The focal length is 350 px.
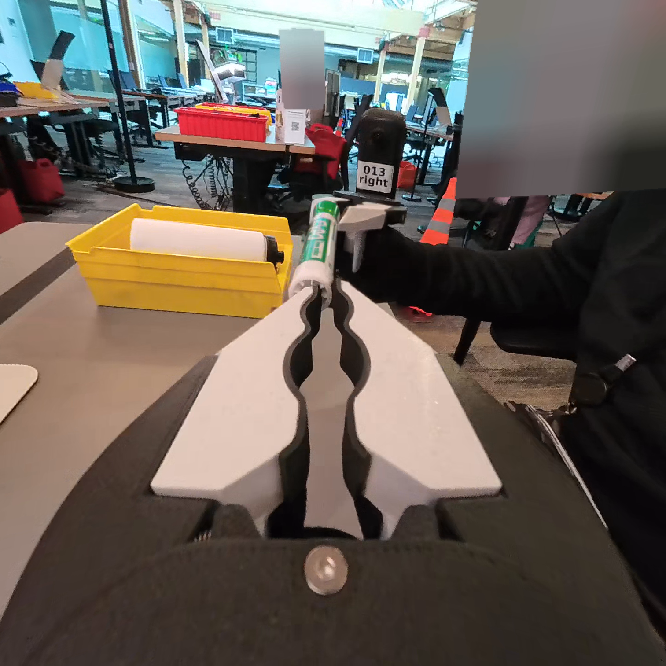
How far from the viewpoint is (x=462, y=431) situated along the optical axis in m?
0.075

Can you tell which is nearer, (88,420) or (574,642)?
(574,642)

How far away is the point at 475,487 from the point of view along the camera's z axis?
0.065 m

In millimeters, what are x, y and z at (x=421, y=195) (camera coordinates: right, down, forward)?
(1201, -1881, 4758)

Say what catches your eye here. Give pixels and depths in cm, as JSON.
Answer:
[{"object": "green-capped plastic marker", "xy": [318, 241], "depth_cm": 17.5}]

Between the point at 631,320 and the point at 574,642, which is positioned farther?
the point at 631,320

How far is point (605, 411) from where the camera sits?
1.087ft

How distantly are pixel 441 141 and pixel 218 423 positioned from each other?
529.2 centimetres

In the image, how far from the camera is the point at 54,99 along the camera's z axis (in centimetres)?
288.0

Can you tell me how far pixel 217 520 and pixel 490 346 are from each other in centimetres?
197.5

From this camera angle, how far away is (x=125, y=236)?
0.607m

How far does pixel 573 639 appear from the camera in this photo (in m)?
0.045

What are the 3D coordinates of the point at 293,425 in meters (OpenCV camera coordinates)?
(-0.008, 0.019, 0.076)

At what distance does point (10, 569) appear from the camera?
0.836 ft

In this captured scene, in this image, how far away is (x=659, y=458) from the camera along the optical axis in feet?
0.906

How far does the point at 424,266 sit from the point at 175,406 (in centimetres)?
40.1

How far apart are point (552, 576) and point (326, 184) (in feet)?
8.591

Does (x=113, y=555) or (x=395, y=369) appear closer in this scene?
(x=113, y=555)
